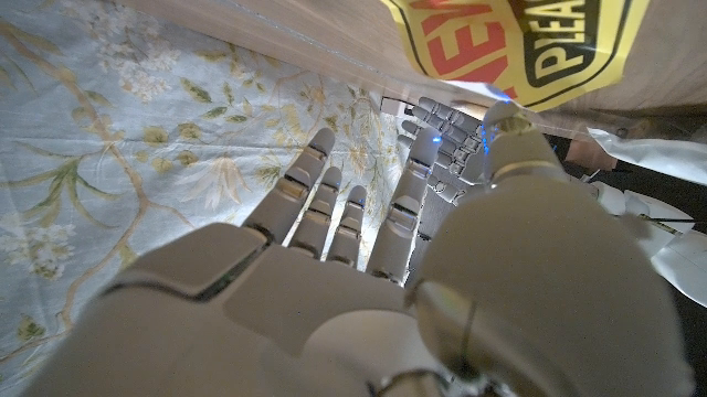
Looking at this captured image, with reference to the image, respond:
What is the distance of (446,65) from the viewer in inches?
5.72

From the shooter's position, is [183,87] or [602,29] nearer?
[602,29]

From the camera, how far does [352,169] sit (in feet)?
2.364

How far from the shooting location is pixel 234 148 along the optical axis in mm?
479

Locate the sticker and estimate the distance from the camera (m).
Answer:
(519,44), 0.134 m

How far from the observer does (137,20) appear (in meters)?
0.335

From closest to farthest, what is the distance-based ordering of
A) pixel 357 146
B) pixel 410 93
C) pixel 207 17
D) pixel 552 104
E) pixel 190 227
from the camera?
pixel 552 104 < pixel 207 17 < pixel 190 227 < pixel 410 93 < pixel 357 146

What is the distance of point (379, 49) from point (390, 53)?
0.013 metres

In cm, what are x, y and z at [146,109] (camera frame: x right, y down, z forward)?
(-32.5, -13.8, 37.7)

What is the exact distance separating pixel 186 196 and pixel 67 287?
0.206m

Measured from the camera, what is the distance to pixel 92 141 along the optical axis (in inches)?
13.77

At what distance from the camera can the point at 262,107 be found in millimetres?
491

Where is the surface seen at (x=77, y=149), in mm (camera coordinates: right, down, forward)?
(-392, -74, 343)

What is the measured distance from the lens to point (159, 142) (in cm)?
40.3

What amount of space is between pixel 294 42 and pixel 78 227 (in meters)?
0.416

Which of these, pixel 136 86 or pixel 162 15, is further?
pixel 136 86

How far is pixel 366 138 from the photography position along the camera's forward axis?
76.1 cm

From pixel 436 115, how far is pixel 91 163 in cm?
51.5
